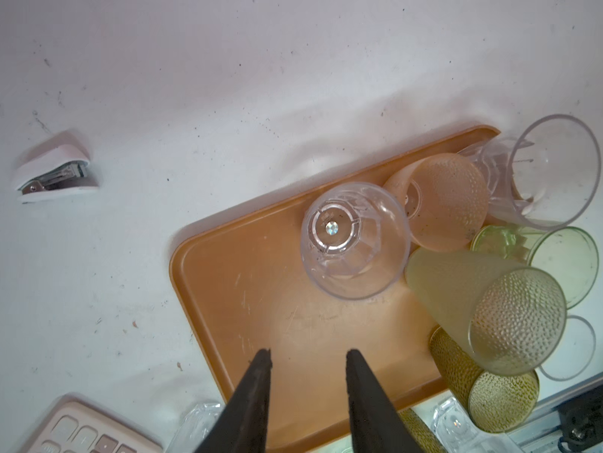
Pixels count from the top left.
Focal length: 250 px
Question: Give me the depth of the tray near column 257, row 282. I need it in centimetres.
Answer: 27.5 centimetres

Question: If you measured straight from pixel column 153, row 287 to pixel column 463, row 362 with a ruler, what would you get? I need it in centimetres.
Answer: 32.1 centimetres

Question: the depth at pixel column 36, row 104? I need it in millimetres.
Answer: 235 millimetres

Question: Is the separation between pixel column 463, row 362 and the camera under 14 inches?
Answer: Yes

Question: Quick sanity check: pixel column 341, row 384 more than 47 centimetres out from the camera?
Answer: No

